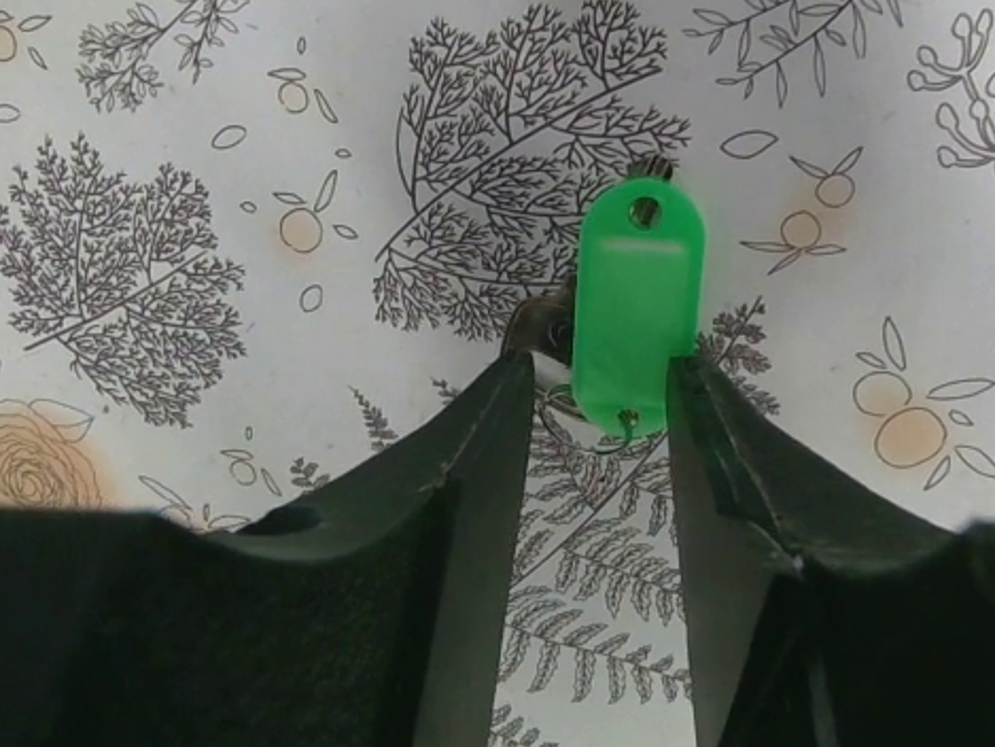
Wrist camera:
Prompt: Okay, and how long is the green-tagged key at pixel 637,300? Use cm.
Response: 5.1 centimeters

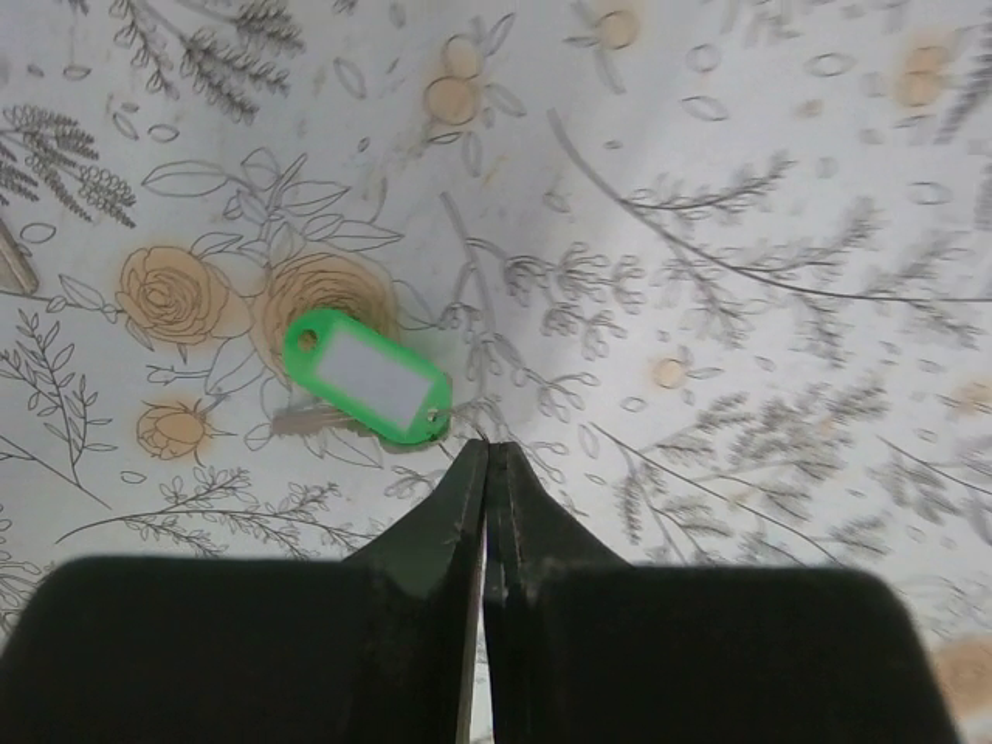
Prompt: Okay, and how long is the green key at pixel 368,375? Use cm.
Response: 5.0 centimeters

